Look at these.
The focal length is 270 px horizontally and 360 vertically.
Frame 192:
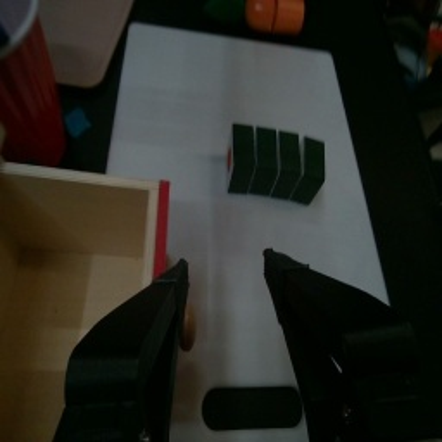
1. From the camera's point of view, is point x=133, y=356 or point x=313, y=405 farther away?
Point x=313, y=405
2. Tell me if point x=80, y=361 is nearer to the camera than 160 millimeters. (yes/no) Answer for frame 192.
Yes
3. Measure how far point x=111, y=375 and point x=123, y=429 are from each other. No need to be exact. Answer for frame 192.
10 millimeters
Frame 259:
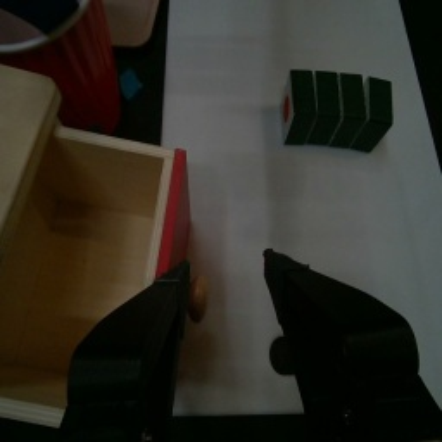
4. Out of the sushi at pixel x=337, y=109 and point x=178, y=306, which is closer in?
Point x=178, y=306
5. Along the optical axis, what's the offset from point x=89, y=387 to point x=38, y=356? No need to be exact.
142 millimeters
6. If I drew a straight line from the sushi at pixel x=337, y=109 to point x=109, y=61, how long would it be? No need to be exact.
205 millimeters
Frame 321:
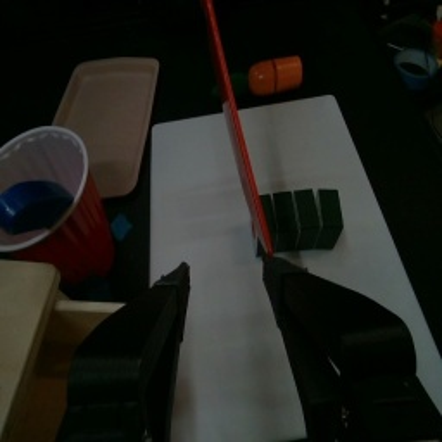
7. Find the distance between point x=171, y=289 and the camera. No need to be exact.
108 millimeters
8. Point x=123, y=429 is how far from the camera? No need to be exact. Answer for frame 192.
65 millimeters
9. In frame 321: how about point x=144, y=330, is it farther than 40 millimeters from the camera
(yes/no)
Yes
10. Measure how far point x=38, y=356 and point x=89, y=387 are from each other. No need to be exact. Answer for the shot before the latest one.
187 millimeters
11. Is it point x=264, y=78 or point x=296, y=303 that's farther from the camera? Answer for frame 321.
Point x=264, y=78
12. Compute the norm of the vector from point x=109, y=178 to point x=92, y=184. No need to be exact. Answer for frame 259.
22 millimeters
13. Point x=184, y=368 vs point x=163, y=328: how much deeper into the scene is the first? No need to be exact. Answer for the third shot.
172 millimeters
